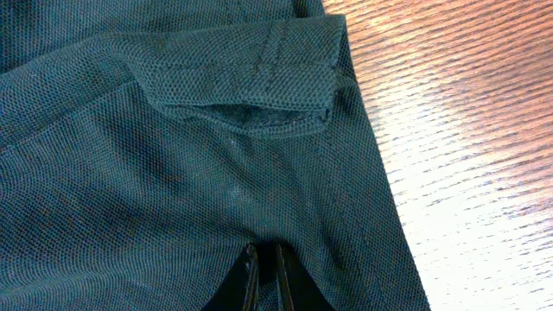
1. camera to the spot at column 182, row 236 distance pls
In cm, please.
9 centimeters.
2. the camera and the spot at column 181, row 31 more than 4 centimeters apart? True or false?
True.
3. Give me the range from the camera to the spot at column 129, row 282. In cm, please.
10 centimeters.
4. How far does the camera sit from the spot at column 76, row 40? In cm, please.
9 centimeters.
